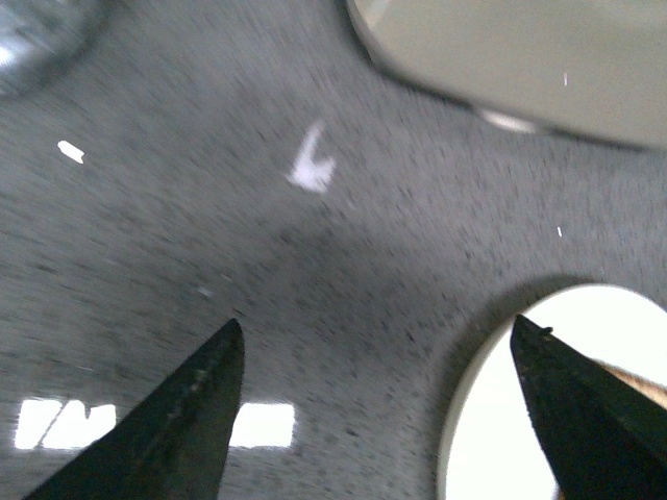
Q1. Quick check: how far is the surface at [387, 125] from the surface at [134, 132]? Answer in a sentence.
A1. The surface at [387, 125] and the surface at [134, 132] are 0.125 meters apart.

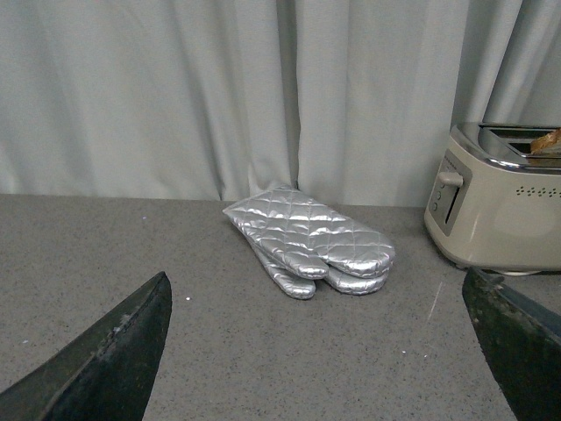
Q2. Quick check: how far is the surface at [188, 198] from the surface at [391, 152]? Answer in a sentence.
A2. The surface at [188, 198] and the surface at [391, 152] are 0.394 meters apart.

